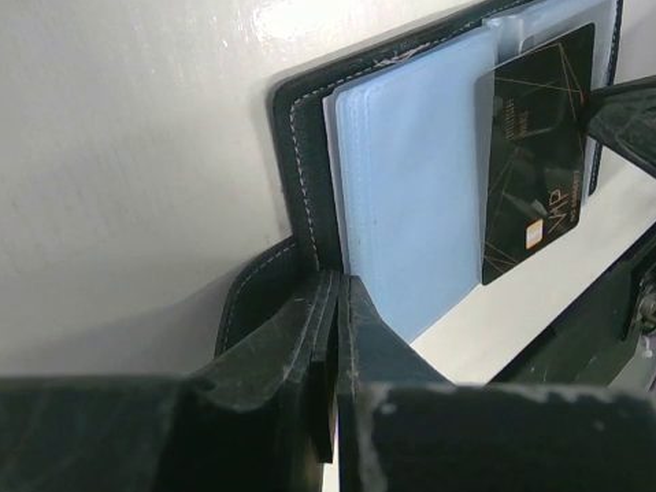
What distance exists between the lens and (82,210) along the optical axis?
103mm

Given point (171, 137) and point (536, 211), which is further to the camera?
point (536, 211)

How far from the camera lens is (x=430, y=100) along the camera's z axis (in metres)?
0.140

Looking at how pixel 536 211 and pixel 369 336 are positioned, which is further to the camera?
pixel 536 211

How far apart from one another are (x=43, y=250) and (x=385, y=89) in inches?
3.19

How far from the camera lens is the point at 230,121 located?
115 mm

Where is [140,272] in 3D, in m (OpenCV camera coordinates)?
(-0.040, 0.005, 0.116)

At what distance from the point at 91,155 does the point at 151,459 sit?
0.265 feet

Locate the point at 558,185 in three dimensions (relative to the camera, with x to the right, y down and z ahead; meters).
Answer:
(0.088, -0.023, 0.199)

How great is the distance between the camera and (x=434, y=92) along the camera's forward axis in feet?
0.457

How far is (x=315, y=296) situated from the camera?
4.69 inches

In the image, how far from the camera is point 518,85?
0.525ft

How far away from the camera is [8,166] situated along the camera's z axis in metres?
0.092

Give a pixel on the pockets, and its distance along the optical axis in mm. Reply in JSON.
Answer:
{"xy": [411, 189], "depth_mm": 150}

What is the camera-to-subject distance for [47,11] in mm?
86

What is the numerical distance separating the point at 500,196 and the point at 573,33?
0.189 ft

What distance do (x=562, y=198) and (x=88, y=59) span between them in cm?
17.5
